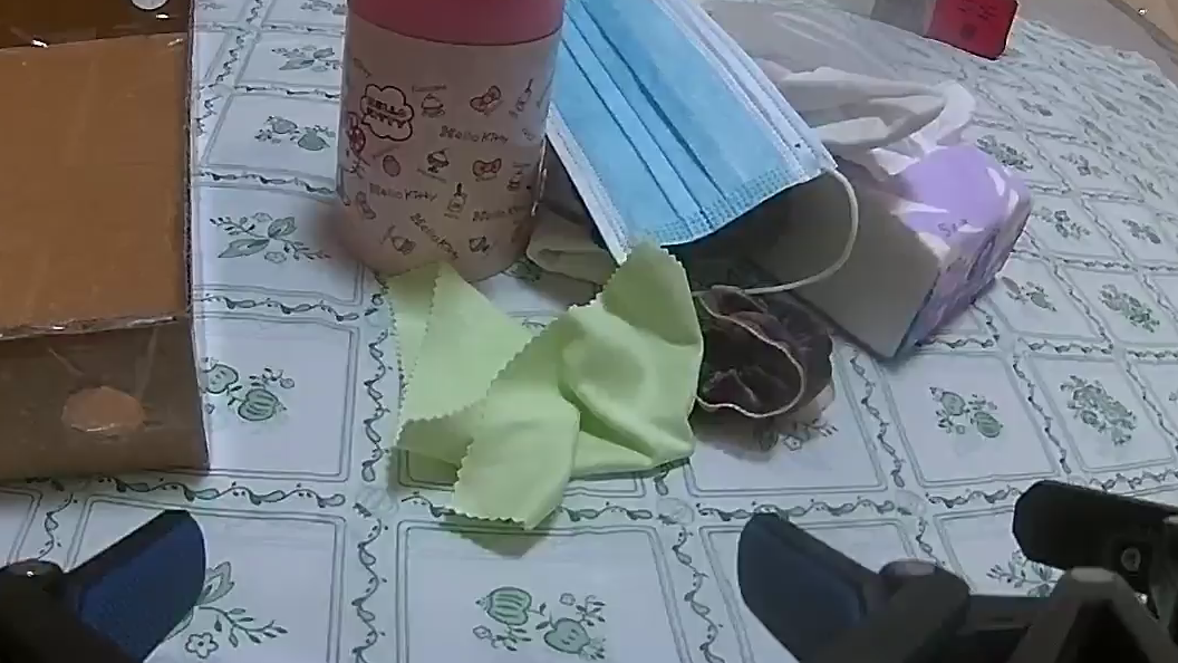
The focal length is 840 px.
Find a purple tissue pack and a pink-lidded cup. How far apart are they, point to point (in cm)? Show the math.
Purple tissue pack: pixel (943, 237), depth ~ 30.0 cm
Pink-lidded cup: pixel (452, 80), depth ~ 28.7 cm
Offset across the image ~ 20.5 cm
Depth offset = 30.0 - 28.7 = 1.3 cm
Distance = sqrt(offset across the image**2 + depth offset**2) = sqrt(20.5**2 + 1.3**2) = 20.5 cm
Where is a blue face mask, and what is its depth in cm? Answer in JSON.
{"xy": [675, 103], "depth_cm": 32.8}
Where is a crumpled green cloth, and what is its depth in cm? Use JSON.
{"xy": [552, 382], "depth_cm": 28.1}
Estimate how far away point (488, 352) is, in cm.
31.5
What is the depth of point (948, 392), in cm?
32.6
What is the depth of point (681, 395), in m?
0.290
